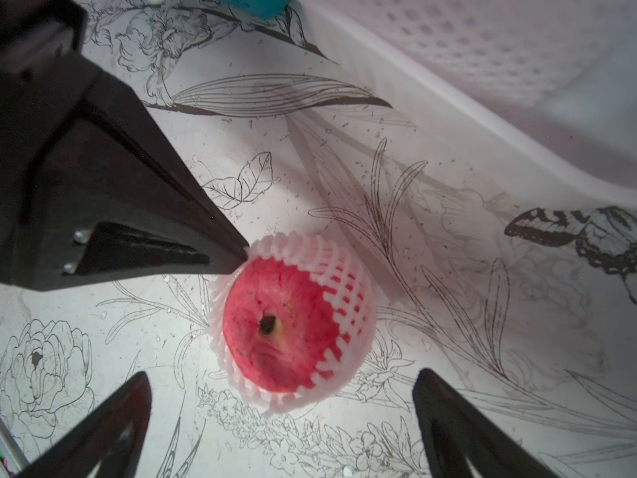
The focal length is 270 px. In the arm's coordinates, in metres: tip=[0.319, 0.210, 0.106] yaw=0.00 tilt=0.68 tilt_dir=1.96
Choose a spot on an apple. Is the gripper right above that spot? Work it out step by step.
Apple: at (278, 331)
Spot straight below the gripper: (297, 370)
Gap right in the picture ≈ -0.009 m
Gap up in the picture ≈ 0.015 m
Picture right, in the arm's axes = (cos(yaw), sin(yaw)) = (cos(0.00), sin(0.00)) = (1.000, 0.000)
Picture up, in the arm's axes = (-sin(yaw), cos(yaw)) = (0.000, 1.000)
Move = gap right × picture right + gap up × picture up = -0.009 × (1.000, 0.000) + 0.015 × (0.000, 1.000) = (-0.009, 0.015) m
New position = tip + move = (0.319, 0.210) + (-0.009, 0.015) = (0.310, 0.225) m
Distance to move = √((-0.009)² + 0.015²) = 0.017 m
Lined up (within 0.02 m)? 0.017 < 0.02, so yes
